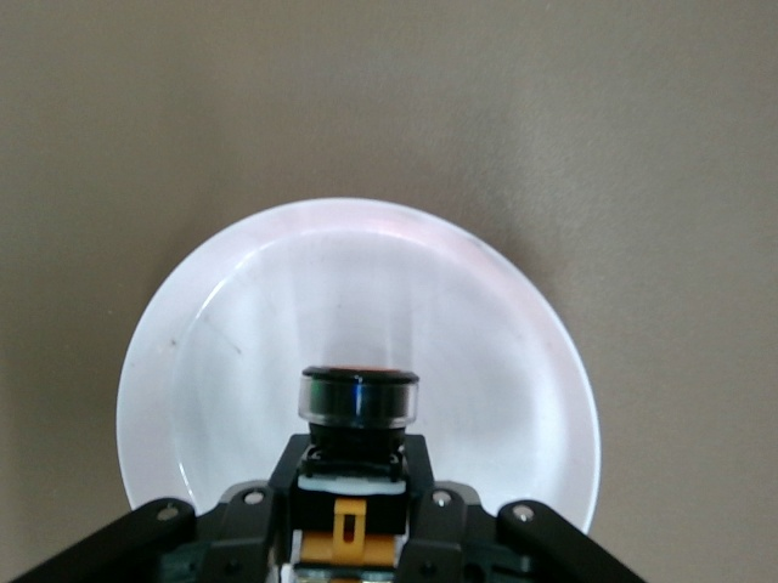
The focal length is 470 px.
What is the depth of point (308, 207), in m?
0.173
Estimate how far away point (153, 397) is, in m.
0.195
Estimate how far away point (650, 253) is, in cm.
17.3
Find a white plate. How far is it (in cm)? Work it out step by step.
Location: (331, 279)
Opposite edges: (130, 348), (582, 370)
Span in the image = √((582 - 130)² + (370 - 348)²) = 453 px
Actual span ≈ 17.5 cm
Distance from the camera = focal length · actual span / span in the image = 470 · 17.5 / 453 = 18.2 cm
